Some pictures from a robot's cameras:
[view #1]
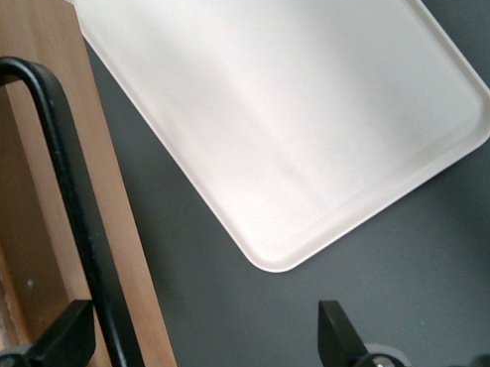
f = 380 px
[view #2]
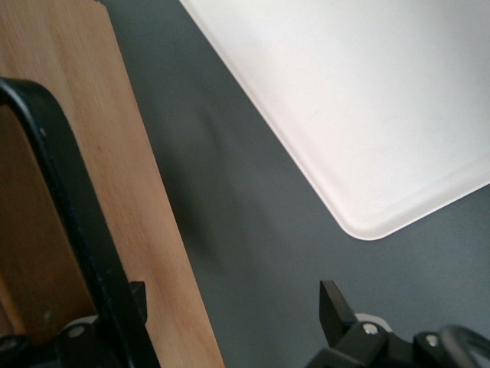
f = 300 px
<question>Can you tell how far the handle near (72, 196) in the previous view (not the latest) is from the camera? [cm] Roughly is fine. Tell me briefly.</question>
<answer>14cm, roughly.</answer>
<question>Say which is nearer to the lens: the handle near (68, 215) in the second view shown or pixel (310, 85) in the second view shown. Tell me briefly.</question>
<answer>It's the handle near (68, 215) in the second view shown.</answer>
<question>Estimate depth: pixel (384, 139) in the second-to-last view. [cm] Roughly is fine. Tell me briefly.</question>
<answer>37cm from the camera.</answer>
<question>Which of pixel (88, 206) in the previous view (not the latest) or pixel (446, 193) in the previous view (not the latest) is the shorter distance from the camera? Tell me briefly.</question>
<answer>pixel (88, 206) in the previous view (not the latest)</answer>
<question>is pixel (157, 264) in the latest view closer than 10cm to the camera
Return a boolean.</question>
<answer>False</answer>
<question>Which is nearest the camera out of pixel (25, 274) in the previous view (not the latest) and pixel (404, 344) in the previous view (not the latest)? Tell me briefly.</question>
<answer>Looks like pixel (25, 274) in the previous view (not the latest).</answer>
